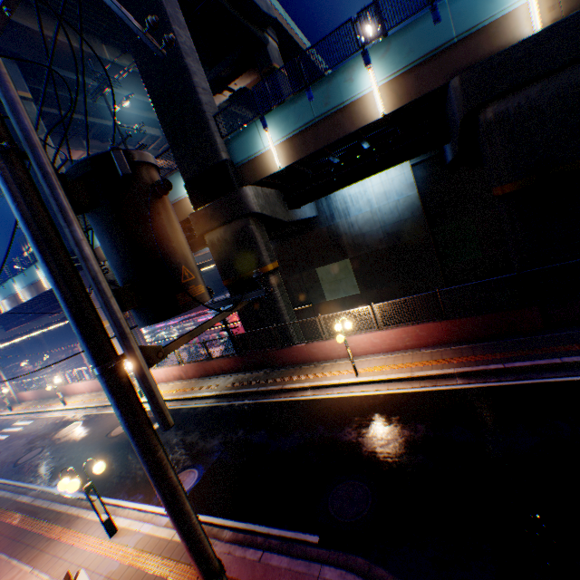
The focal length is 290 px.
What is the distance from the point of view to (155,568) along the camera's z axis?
665 centimetres

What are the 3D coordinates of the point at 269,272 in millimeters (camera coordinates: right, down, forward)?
(-1109, -961, 15773)

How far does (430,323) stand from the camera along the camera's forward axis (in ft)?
37.3

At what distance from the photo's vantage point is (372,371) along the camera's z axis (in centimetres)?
1150

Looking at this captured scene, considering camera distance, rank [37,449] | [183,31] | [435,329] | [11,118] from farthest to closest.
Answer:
1. [37,449]
2. [183,31]
3. [435,329]
4. [11,118]

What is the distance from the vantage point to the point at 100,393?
2256cm

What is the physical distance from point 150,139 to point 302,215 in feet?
99.3

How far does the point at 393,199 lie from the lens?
2073cm

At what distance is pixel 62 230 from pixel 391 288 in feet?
83.2

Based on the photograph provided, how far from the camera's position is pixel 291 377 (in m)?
13.5

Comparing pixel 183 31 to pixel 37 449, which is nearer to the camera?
pixel 183 31

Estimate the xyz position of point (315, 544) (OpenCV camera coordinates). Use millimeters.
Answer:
(545, 5362, 6117)

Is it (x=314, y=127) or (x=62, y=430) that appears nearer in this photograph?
(x=314, y=127)

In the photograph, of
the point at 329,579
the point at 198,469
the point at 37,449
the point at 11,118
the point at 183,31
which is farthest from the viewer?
the point at 37,449

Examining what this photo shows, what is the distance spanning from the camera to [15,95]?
7.14 ft

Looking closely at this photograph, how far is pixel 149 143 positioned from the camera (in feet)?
129

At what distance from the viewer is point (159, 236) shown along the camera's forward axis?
110 inches

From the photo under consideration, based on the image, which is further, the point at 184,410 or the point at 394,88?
the point at 184,410

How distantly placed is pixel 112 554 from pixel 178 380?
38.1 feet

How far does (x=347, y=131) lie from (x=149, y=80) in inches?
425

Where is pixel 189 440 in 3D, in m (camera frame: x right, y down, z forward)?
(-4.07, 6.13, 11.77)

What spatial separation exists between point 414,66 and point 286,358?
13.5 metres

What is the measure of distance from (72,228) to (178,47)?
16540mm
